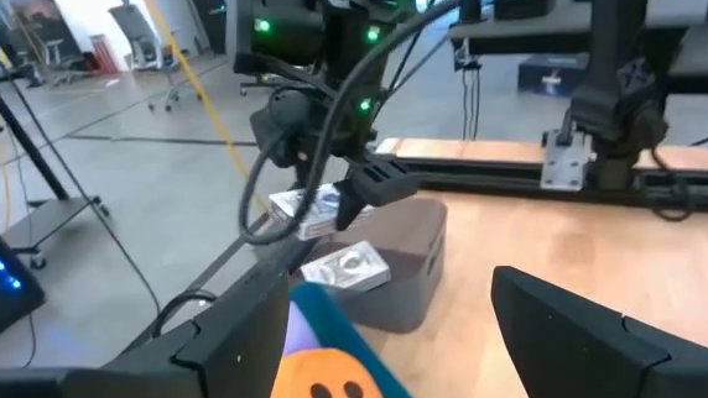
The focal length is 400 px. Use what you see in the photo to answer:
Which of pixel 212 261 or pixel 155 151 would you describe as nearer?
pixel 212 261

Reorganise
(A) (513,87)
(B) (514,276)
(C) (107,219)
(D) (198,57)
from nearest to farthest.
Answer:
(B) (514,276), (C) (107,219), (A) (513,87), (D) (198,57)

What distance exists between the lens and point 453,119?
2.880 m

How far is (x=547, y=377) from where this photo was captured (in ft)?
0.266

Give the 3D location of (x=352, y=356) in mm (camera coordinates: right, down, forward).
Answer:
(-2, 133, 332)

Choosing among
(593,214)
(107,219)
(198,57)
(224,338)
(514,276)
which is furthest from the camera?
(198,57)

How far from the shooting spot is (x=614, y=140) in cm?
48.7

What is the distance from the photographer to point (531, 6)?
0.849 metres

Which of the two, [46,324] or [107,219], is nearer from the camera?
[46,324]

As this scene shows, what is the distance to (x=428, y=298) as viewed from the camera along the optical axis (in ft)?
1.397

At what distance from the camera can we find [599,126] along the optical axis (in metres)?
0.483

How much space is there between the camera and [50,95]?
5.672m

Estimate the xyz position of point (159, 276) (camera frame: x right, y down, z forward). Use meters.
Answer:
(-0.983, 0.390, 1.992)

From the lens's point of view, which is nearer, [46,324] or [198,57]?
[46,324]

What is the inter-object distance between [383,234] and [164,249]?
1.999 metres

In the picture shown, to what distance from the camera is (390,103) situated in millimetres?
3408

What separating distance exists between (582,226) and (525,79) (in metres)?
2.877

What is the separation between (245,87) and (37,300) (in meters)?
3.292

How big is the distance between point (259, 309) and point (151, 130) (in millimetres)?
4565

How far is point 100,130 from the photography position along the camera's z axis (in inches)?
175.51

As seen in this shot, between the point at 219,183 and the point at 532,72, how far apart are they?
239.0cm

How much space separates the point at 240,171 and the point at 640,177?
259.4 cm

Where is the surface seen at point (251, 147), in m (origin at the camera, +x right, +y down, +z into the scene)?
(-0.799, -0.399, 3.134)
